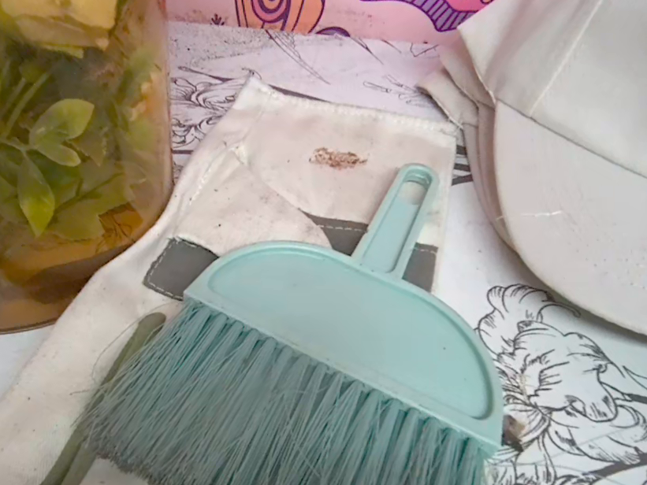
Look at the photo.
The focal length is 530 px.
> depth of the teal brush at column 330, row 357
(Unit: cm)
19.1 centimeters.
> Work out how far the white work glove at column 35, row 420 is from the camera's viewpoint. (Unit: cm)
16.3 centimeters.
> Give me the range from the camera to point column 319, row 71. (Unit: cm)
36.6 centimeters.
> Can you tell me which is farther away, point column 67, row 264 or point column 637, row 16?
Point column 637, row 16.
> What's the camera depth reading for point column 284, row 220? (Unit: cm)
25.2 centimeters.
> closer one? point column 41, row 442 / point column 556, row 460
Point column 41, row 442.
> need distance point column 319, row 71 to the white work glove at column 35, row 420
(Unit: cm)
27.5 centimeters.
